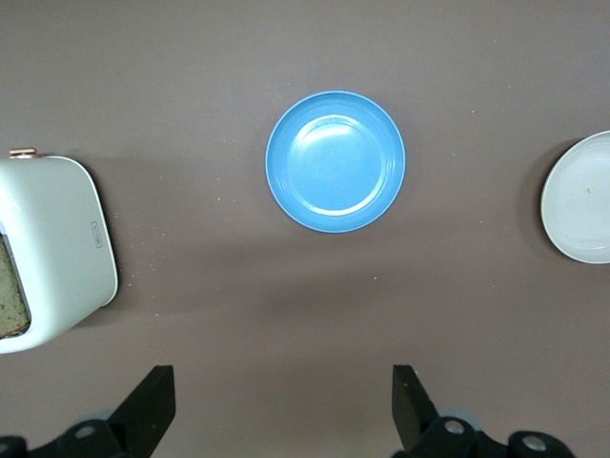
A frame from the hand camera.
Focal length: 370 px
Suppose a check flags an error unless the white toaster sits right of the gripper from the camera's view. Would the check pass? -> No
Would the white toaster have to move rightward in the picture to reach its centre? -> Yes
